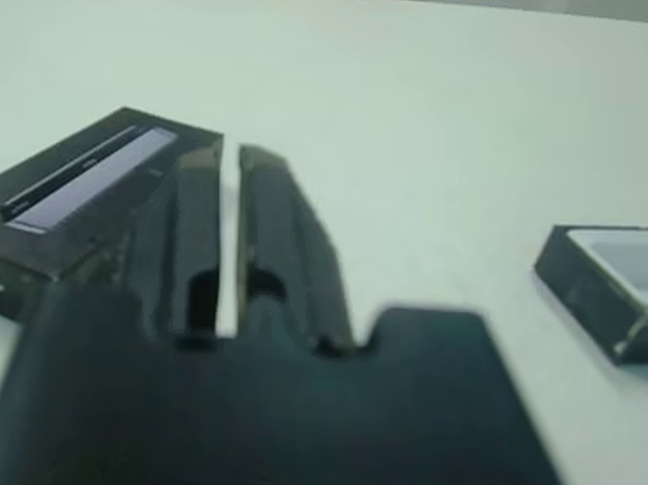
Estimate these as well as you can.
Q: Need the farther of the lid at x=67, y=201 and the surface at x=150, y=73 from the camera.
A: The surface at x=150, y=73 is the farther one.
